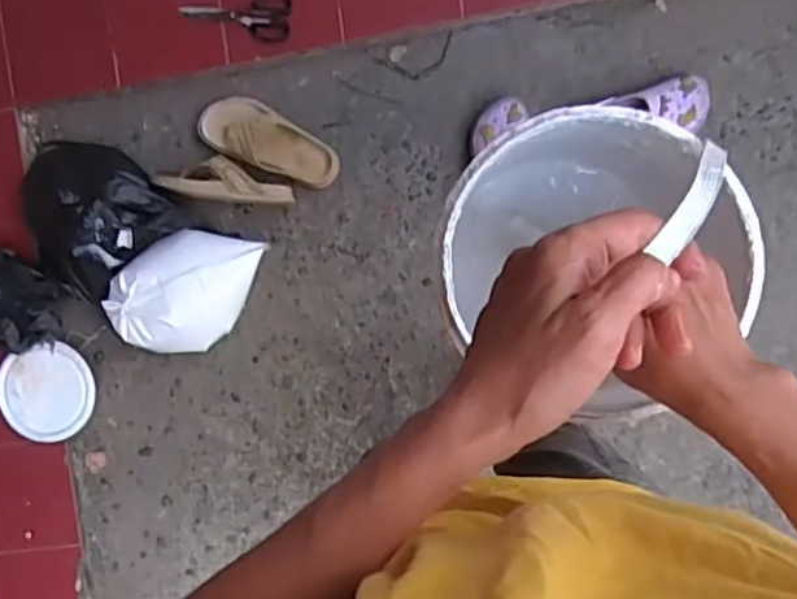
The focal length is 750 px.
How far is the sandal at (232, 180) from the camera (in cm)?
130.2
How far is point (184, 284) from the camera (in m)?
1.28
